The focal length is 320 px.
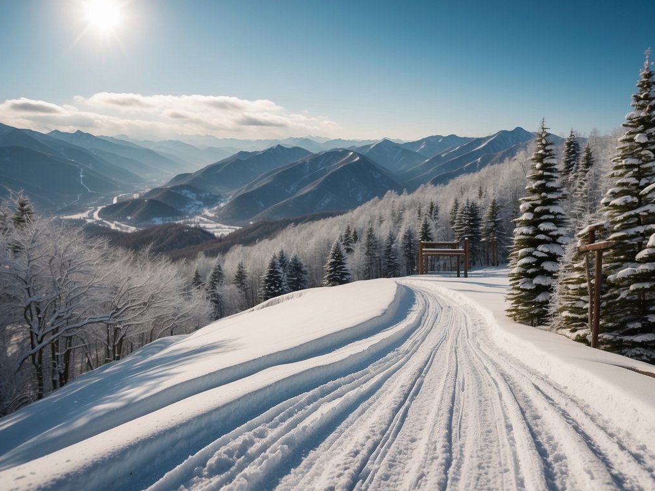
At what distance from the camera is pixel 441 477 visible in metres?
3.41

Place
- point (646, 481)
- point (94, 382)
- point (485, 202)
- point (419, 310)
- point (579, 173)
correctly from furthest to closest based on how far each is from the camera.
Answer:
1. point (485, 202)
2. point (579, 173)
3. point (419, 310)
4. point (94, 382)
5. point (646, 481)

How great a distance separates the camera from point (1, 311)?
663 inches

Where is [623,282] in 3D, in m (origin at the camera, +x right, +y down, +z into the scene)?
(9.61, 1.21, 10.16)

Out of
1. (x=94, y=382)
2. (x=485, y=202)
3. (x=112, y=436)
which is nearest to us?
(x=112, y=436)

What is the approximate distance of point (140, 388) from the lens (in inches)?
279

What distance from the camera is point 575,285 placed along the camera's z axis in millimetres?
11260

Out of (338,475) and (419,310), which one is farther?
(419,310)

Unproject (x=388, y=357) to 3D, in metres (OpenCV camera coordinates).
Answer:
(1.45, 2.64, 7.51)

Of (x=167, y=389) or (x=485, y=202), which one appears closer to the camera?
(x=167, y=389)

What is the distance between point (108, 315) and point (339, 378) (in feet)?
64.2

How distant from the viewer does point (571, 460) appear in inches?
144

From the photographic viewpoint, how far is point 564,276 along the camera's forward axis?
1222 cm

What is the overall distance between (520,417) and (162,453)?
15.8 ft

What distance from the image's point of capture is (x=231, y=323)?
58.7ft

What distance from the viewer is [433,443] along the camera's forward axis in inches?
159

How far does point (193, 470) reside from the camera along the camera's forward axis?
356 centimetres

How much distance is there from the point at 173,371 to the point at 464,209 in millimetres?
51400

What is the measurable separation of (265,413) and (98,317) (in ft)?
64.8

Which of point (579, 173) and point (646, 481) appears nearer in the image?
point (646, 481)

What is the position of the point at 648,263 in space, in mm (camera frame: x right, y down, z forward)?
(9776, 554, 9534)

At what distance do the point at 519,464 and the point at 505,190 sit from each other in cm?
6789

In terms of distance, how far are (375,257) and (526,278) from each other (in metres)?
45.0
